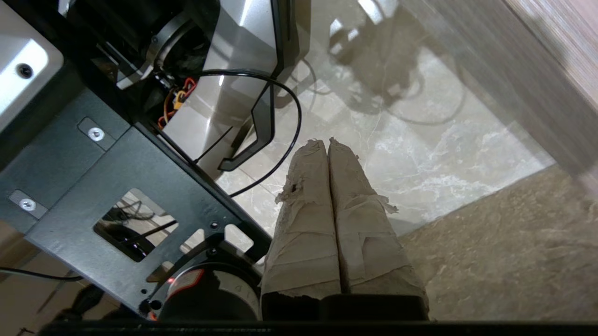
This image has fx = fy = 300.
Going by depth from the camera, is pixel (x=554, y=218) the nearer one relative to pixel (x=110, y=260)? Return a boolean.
False
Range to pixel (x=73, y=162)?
25.8 centimeters
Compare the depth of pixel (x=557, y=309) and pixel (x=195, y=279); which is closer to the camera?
Pixel (x=195, y=279)
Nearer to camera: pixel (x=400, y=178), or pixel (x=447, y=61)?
Pixel (x=447, y=61)
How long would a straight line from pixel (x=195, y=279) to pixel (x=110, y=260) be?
9.9 centimeters
